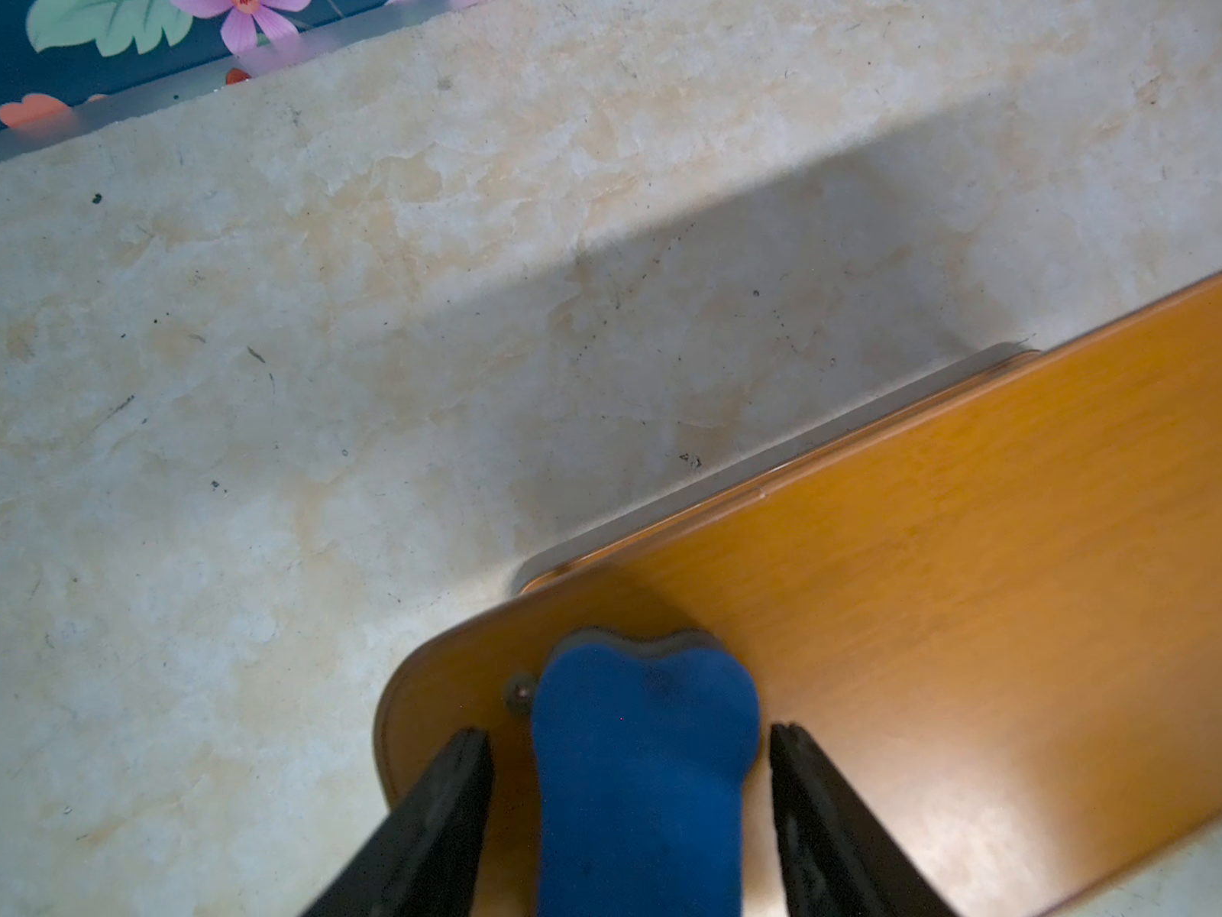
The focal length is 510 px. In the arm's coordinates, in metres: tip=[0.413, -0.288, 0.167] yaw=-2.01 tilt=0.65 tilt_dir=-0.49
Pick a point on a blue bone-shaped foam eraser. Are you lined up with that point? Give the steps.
Blue bone-shaped foam eraser: pixel (641, 794)
Where the gripper would land if lowered straight down: (639, 751)
Error right in the image ≈ 0.000 m
Error up in the image ≈ -0.001 m
Image right, in the arm's axes = (cos(yaw), sin(yaw)) = (cos(-2.01), sin(-2.01)) = (-0.425, -0.905)
Image up, in the arm's axes = (-sin(yaw), cos(yaw)) = (0.905, -0.425)
Move = error right · image right + error up · image up = 0.000 · (-0.425, -0.905) + (-0.001) · (0.905, -0.425) = (-0.001, 0.000) m
New position = tip + move = (0.413, -0.288) + (-0.001, 0.000) = (0.412, -0.288) m
Length of the move = √((-0.001)² + 0.000²) = 0.001 m
Lined up (within 0.02 m)? 0.001 < 0.02, so yes
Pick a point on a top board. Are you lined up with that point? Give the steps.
Top board: pixel (1041, 556)
Where the gripper would land if lowered straight down: (639, 751)
Error right in the image ≈ 0.086 m
Error up in the image ≈ 0.033 m
Image right, in the arm's axes = (cos(yaw), sin(yaw)) = (cos(-2.01), sin(-2.01)) = (-0.425, -0.905)
Image up, in the arm's axes = (-sin(yaw), cos(yaw)) = (0.905, -0.425)
Move = error right · image right + error up · image up = 0.086 · (-0.425, -0.905) + 0.033 · (0.905, -0.425) = (-0.007, -0.092) m
New position = tip + move = (0.413, -0.288) + (-0.007, -0.092) = (0.406, -0.380) m
Length of the move = √((-0.007)² + (-0.092)²) = 0.092 m
Lined up (within 0.02 m)? 0.092 ≥ 0.02, so no
